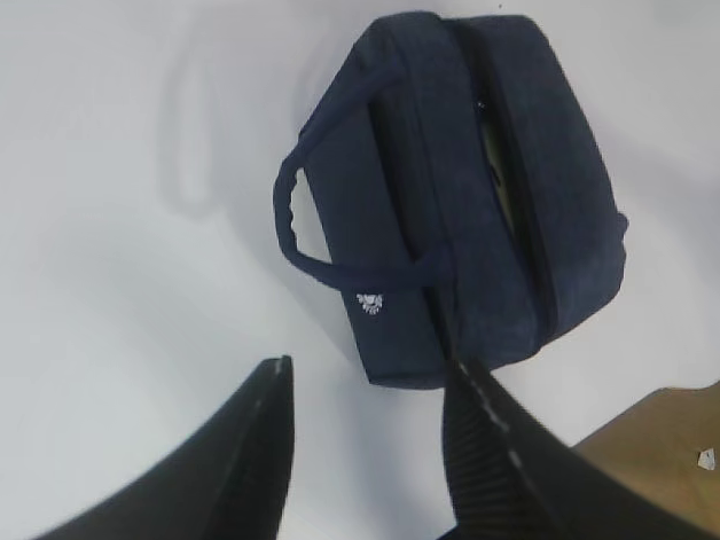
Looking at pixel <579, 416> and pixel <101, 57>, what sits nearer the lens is pixel <101, 57>.
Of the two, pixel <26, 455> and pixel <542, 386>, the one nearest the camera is pixel <26, 455>.
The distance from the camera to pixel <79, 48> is 45.1 centimetres.
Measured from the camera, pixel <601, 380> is 53.6 centimetres away.
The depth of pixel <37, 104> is 44.0 centimetres.
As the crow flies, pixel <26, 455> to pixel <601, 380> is 48.0 centimetres.
